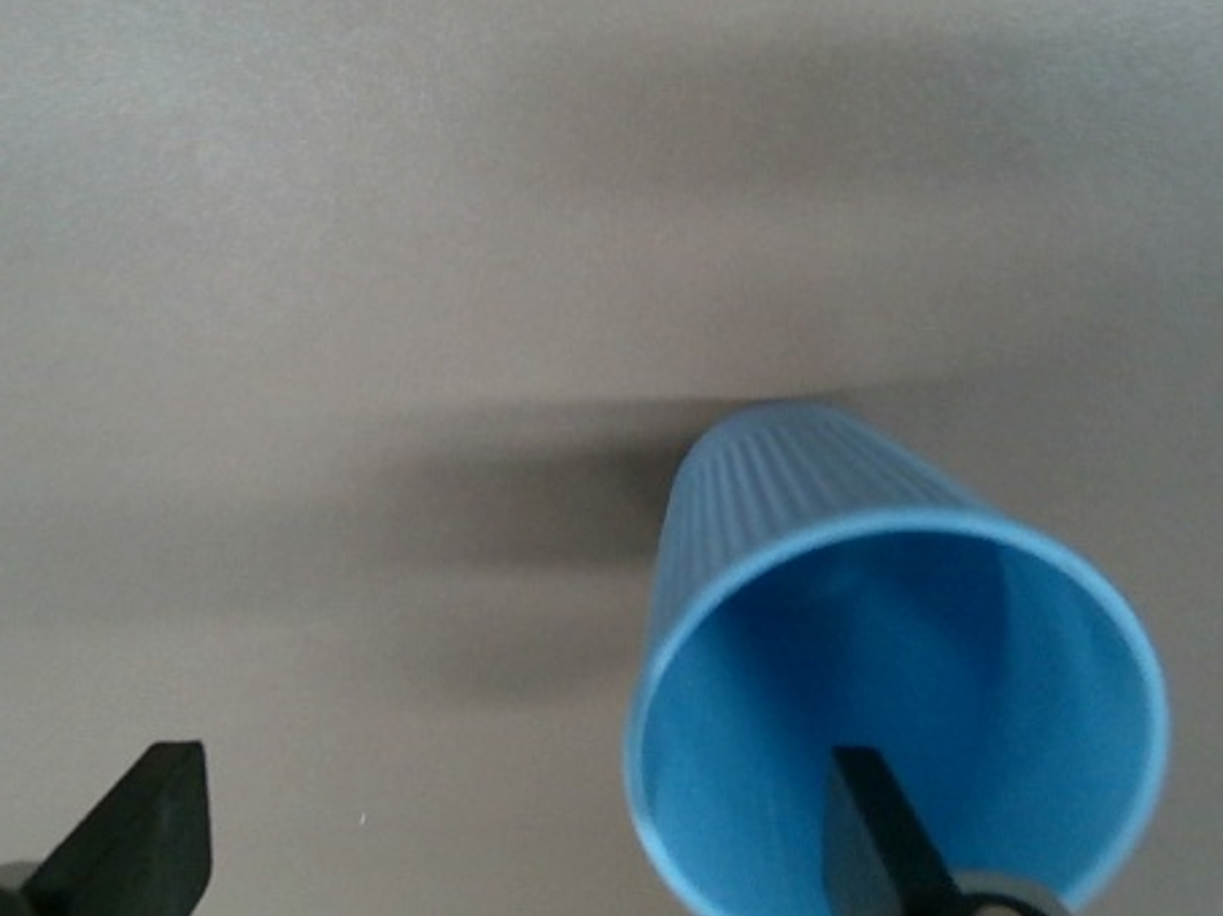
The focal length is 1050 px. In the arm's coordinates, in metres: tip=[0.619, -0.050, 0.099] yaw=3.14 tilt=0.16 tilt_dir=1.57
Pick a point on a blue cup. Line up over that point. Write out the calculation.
Blue cup: pixel (846, 601)
Where the gripper would land: (538, 568)
Gap right in the picture ≈ 0.076 m
Gap up in the picture ≈ -0.009 m
Picture right, in the arm's axes = (cos(yaw), sin(yaw)) = (cos(3.14), sin(3.14)) = (-1.000, 0.002)
Picture up, in the arm's axes = (-sin(yaw), cos(yaw)) = (-0.002, -1.000)
Move = gap right × picture right + gap up × picture up = 0.076 × (-1.000, 0.002) + (-0.009) × (-0.002, -1.000) = (-0.076, 0.009) m
New position = tip + move = (0.619, -0.050) + (-0.076, 0.009) = (0.543, -0.041) m
Length of the move = √((-0.076)² + 0.009²) = 0.077 m
Lined up before the move (within 0.02 m)? 0.077 ≥ 0.02, so no
